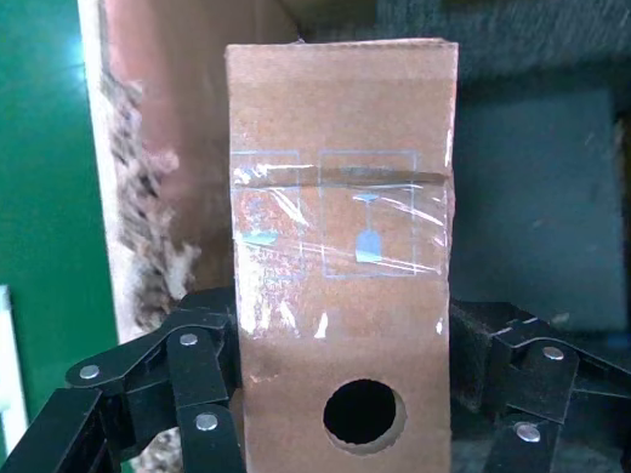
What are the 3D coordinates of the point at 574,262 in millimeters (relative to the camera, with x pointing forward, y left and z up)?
(361, -173, -18)

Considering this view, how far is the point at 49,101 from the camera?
1.392 feet

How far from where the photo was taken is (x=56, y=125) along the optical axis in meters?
0.425

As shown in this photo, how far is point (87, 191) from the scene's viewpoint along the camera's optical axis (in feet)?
1.401

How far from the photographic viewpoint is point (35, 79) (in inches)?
16.71

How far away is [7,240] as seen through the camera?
44.8 cm

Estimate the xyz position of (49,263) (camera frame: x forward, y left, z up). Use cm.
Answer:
(44.1, 22.9, -2.3)

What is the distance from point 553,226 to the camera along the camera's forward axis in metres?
0.361

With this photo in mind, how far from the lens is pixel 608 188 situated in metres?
0.356

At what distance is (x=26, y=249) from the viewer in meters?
0.445

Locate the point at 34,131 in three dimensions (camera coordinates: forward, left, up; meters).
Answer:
(0.430, 0.233, 0.087)

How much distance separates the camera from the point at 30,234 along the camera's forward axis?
1.449 ft
